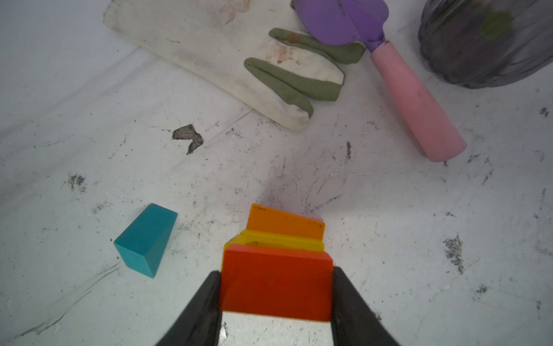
Relative to the orange block at pixel (275, 281), does the green block at pixel (140, 243) belong to the foreground or the background of the shot?
1) the background
2) the foreground
Answer:
1)
To check whether a tray fits between them, you run a ruler from the orange block at pixel (275, 281) toward the pink handle at pixel (438, 137). Which way in the picture does it point, right or left?
1) right
2) left
Answer:
1)
Excluding the object nearer the left edge of the view, which one remains, the pink handle at pixel (438, 137) or the green block at pixel (140, 243)?
1) the green block
2) the pink handle
Answer:
2)
Suppose the green block at pixel (140, 243) moved straight down the image without any sideways drift. Would it end up in the right half of the frame?
1) no
2) yes
Answer:
1)
If the green block at pixel (140, 243) were put where the orange block at pixel (275, 281) is and the orange block at pixel (275, 281) where the green block at pixel (140, 243) is, would the orange block at pixel (275, 281) be moving away from the camera?
1) yes
2) no
Answer:
1)
Cropping in from just one edge, from which edge, bottom or top, would the pink handle at pixel (438, 137) survive longer than the orange block at pixel (275, 281)?
1) top
2) bottom
Answer:
2)
